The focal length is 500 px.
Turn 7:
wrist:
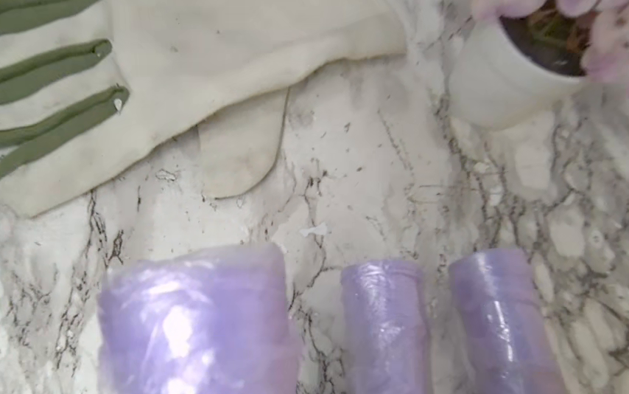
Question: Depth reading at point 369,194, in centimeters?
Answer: 30.0

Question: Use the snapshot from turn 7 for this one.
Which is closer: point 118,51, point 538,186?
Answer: point 118,51

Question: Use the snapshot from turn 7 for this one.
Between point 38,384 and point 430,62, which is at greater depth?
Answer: point 430,62

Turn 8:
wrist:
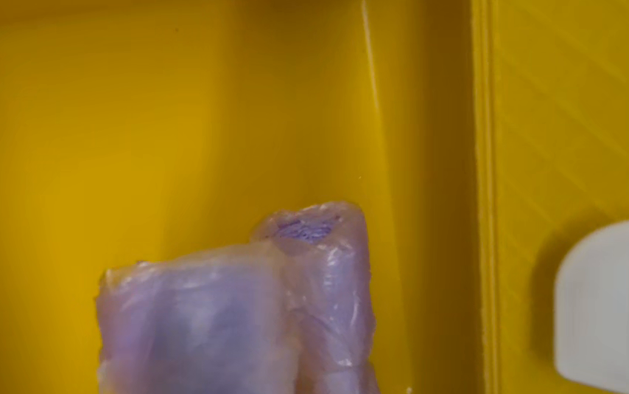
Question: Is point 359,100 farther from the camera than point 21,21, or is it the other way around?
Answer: point 359,100

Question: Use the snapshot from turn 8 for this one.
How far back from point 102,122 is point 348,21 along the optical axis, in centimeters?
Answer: 5.7

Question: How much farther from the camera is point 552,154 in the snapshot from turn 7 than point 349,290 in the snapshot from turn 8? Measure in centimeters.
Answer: 19.1

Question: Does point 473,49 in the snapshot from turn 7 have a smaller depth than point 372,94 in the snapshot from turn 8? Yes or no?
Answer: No

